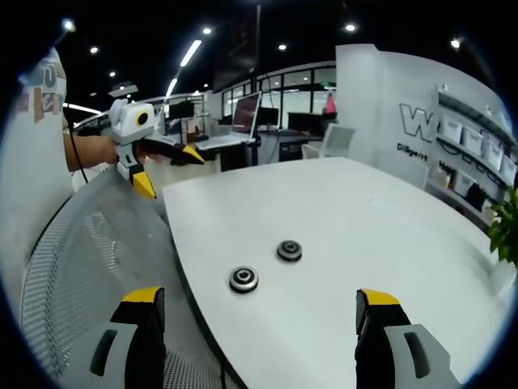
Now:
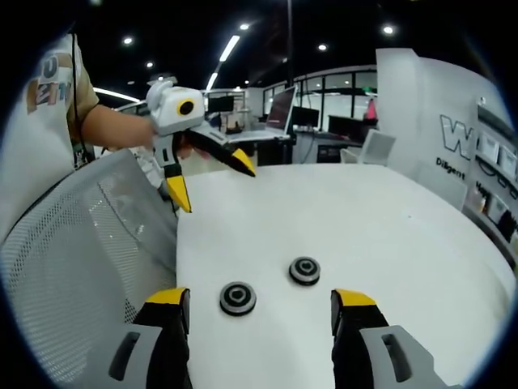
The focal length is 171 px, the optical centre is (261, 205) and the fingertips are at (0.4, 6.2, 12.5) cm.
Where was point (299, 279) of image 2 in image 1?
[286, 256]
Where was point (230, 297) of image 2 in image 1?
[238, 278]
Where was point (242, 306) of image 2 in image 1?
[248, 284]
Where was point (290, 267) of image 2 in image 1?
[278, 249]
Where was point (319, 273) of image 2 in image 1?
[301, 251]
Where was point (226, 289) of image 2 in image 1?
[234, 272]
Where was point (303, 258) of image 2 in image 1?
[286, 241]
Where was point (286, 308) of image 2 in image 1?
[282, 280]
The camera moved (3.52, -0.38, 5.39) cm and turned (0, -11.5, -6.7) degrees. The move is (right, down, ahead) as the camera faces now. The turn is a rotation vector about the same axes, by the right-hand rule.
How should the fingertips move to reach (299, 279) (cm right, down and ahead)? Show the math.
Same point in image 1: (286, 256)
Lens distortion: too large to triangulate
Depth ≈ 20.3 cm
Right of the camera ≈ 5.0 cm
Down from the camera ≈ 9.5 cm
From the fingertips = (right, down, depth) − fingertips = (5.0, 9.5, 20.3) − (0.4, 6.2, 12.5) = (4.6, 3.3, 7.8) cm
Is that point where the fingertips would close? no
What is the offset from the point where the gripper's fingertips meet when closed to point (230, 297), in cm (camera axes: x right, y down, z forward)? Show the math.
Same point in image 1: (238, 278)
Lens distortion: large, but it mostly cancels out here
Without the rotation = (238, 278) rotated by (0, 11.5, 6.7) degrees = (264, 276)
Parallax in x = 264 − 230 = 34 px
Pixels from centre = 264 − 261 = 3 px
Depth = (focal length × move right − pixels from centre × move ahead) / parallax = (171 × 3.52 − 3 × 5.39) / 34 = (601.92 − 16.17) / 34 = 585.75 / 34 = 17.2 cm
Right of the camera ≈ -3.5 cm
Down from the camera ≈ 10.4 cm
From the fingertips = (right, down, depth) − fingertips = (-3.5, 10.4, 17.2) − (0.4, 6.2, 12.5) = (-3.9, 4.2, 4.7) cm
Is that point where the fingertips would close? no
